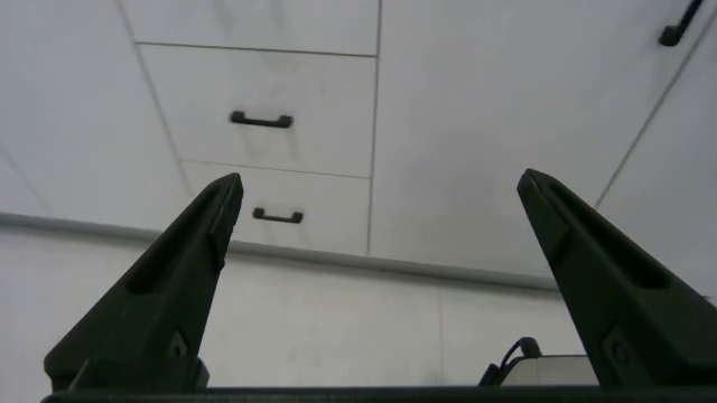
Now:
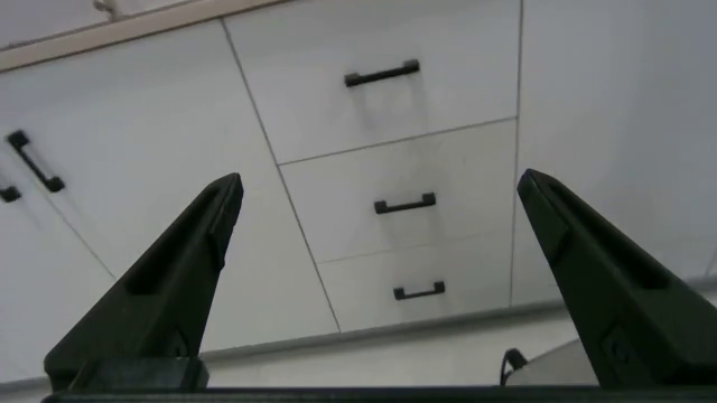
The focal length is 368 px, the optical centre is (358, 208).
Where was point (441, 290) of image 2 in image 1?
[298, 221]
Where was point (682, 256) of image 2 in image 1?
[535, 254]
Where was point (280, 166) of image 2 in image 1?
[139, 44]
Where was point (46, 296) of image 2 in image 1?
out of view
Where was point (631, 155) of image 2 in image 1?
[491, 132]
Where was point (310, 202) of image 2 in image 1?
[172, 92]
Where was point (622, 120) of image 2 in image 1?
[484, 90]
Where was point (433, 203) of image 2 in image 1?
[287, 126]
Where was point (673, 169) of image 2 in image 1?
[533, 160]
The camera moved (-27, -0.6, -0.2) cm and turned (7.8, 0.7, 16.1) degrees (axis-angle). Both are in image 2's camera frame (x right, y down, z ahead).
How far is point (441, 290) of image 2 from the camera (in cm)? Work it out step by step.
Match in image 1: (298, 221)
Lens distortion: small
Corrected for the turn = (298, 221) rotated by (-7.8, -0.7, -16.1) degrees = (306, 288)
Shift in x = 306 - 441 = -135 px
Pixels from centre = 306 - 358 = -52 px
Depth = (focal length * move right - pixels from centre * move ahead) / shift = (368 * (-27) - (-52) * (-0.2)) / (-135) = (-9936 - 10.4) / (-135) = -9946.4 / (-135) = 73.7 cm
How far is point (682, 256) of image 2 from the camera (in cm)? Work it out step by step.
Match in image 1: (535, 254)
Lens distortion: small
Corrected for the turn = (535, 254) rotated by (-7.8, -0.7, -16.1) degrees = (545, 253)
Shift in x = 545 - 682 = -137 px
Pixels from centre = 545 - 358 = 187 px
Depth = (focal length * move right - pixels from centre * move ahead) / shift = (368 * (-27) - 187 * (-0.2)) / (-137) = (-9936 - (-37.4)) / (-137) = -9898.6 / (-137) = 72.3 cm
